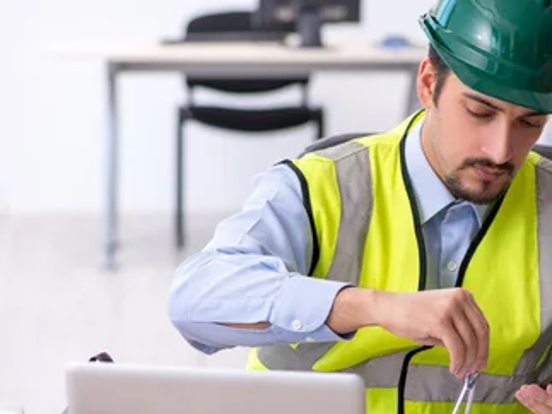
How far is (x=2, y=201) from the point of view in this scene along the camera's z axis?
6874mm

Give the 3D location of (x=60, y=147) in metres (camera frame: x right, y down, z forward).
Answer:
(-0.92, -0.25, 6.81)

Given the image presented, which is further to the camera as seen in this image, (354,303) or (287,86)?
(287,86)

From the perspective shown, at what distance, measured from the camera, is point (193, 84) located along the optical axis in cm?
623

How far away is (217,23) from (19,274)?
1.30 metres

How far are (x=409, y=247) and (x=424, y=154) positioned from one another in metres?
0.14

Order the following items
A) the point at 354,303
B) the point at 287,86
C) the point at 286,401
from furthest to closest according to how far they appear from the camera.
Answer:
the point at 287,86 → the point at 354,303 → the point at 286,401

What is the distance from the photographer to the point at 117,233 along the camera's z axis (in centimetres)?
638

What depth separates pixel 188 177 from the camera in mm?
6858

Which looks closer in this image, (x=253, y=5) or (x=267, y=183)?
(x=267, y=183)

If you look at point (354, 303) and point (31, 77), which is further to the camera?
point (31, 77)

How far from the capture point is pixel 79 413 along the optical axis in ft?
5.02

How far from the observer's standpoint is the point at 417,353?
206cm

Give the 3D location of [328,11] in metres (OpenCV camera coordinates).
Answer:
(0.19, -0.72, 5.88)

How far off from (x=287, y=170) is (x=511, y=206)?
0.98 ft

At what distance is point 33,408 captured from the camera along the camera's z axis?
13.4ft

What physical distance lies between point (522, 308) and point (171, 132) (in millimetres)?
4854

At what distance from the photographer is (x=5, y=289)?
17.9 ft

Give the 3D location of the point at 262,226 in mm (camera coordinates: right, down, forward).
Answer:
(-17, 25, 2045)

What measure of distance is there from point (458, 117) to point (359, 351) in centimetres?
33

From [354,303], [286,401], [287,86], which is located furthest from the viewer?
[287,86]

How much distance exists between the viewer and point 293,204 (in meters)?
2.08

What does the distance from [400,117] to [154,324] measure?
216 cm
